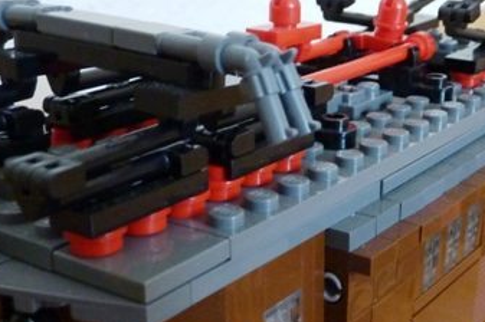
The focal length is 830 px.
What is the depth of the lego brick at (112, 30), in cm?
12.1
